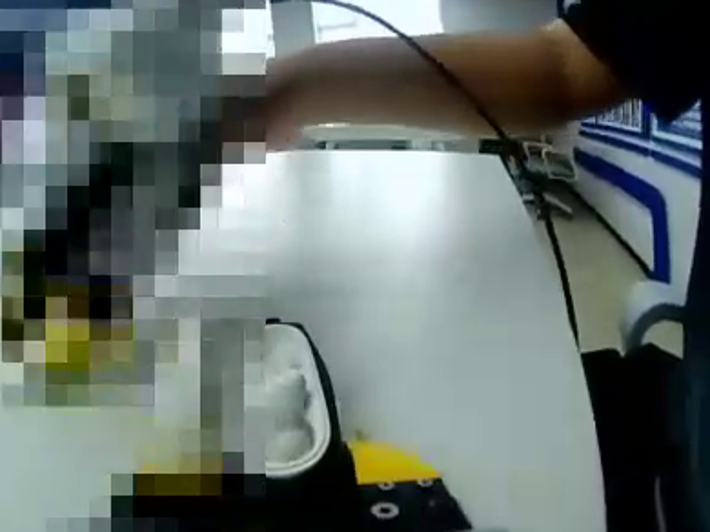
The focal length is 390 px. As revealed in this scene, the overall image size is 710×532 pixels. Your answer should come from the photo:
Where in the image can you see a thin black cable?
(547,219)

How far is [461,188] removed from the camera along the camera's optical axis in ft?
1.644

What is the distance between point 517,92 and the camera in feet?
0.753

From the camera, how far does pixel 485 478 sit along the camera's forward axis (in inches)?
4.52

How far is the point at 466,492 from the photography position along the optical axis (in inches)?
4.33

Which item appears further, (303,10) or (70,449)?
(303,10)

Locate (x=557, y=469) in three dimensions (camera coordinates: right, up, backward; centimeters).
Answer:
(7.8, -7.3, -11.3)

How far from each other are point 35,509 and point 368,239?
0.976 feet

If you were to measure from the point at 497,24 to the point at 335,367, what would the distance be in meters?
4.718

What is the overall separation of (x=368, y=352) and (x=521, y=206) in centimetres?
32.3

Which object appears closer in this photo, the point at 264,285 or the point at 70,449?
the point at 70,449

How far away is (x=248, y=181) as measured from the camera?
23.49 inches

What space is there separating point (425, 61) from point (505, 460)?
0.751 ft

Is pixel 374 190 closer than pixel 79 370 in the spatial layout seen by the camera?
No

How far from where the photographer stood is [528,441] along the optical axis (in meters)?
0.128

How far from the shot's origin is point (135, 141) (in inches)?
5.30

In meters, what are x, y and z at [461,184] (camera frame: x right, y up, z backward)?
(0.154, 0.113, -0.526)

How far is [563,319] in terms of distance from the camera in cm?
20.4
